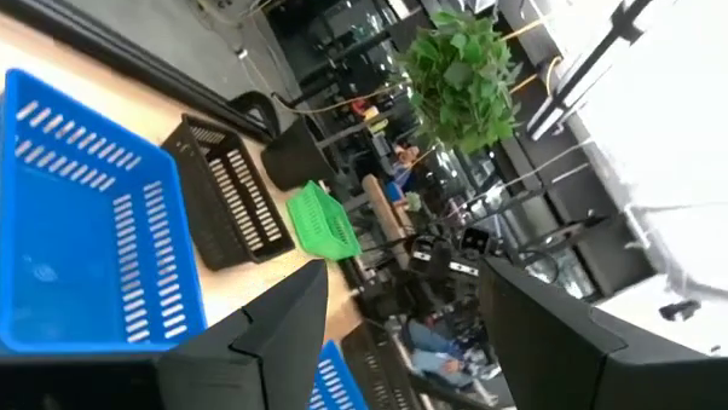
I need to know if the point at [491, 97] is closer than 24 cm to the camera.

No

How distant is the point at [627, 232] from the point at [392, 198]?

371 cm

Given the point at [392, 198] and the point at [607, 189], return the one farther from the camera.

The point at [607, 189]

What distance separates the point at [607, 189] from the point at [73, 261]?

529 cm

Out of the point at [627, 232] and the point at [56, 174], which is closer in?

The point at [56, 174]

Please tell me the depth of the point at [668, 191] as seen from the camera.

370 cm

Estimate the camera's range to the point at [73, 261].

24 cm

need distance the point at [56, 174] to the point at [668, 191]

465 cm

